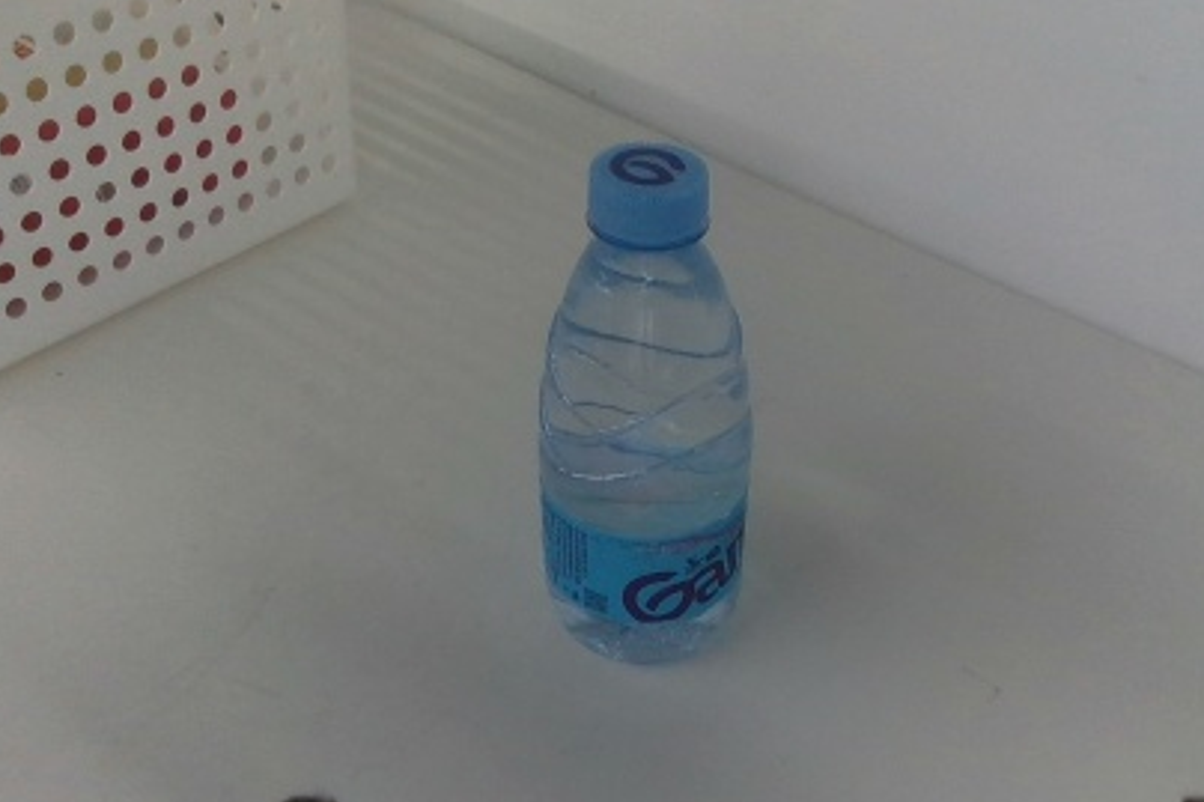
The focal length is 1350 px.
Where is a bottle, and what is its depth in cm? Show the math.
Location: (645, 377)
Edges: (540, 402), (746, 402)
Size in the image = 746 - 540 = 206 px
Physical size ≈ 5.8 cm
Distance = focal length · physical size / size in the image = 1350 · 5.8 / 206 = 38.0 cm
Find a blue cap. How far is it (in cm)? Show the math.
Location: (645, 174)
Edges: (588, 196), (707, 196)
Size in the image = 707 - 588 = 119 px
Physical size ≈ 3.0 cm
Distance = focal length · physical size / size in the image = 1350 · 3.0 / 119 = 34.0 cm
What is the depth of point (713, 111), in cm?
68.1
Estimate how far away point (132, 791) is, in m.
0.401
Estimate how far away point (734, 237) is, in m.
0.632
